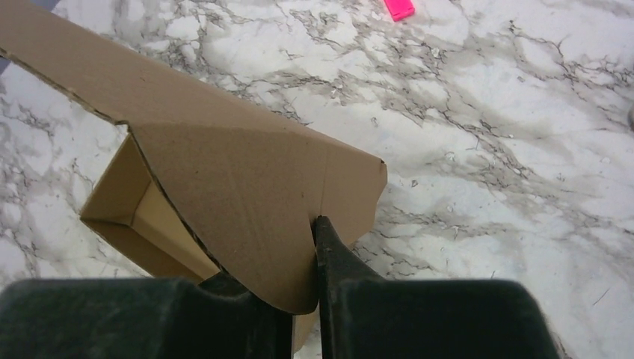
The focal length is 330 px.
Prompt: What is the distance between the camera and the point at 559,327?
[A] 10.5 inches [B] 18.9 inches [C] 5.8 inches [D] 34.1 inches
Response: A

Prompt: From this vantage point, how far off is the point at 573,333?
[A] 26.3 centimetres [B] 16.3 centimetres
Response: A

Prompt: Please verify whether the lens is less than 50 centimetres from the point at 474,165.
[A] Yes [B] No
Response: A

